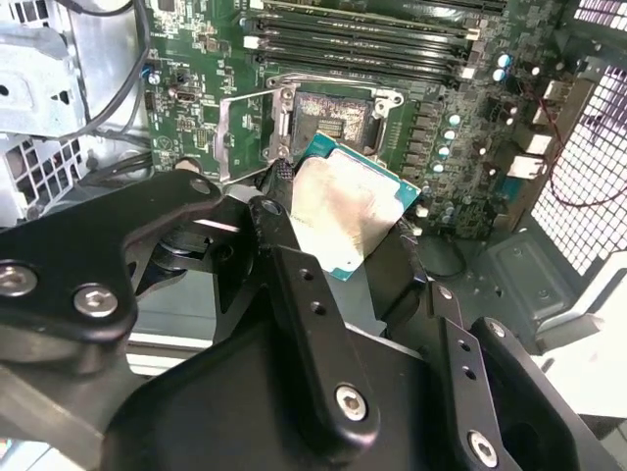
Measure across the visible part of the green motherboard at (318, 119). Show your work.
Real size ~ 29.5 cm
Opposite edges: (150, 119), (541, 119)
Apparent size = 541 - 150 = 391 px
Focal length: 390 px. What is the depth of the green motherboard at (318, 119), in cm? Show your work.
Distance from the camera = focal length * real size / apparent size = 390 * 29.5 / 391 = 29.4 cm
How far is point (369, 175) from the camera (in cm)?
13.7
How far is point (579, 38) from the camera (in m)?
0.25
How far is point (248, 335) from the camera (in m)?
0.07
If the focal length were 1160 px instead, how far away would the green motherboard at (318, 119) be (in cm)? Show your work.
Distance from the camera = focal length * real size / apparent size = 1160 * 29.5 / 391 = 87.5 cm
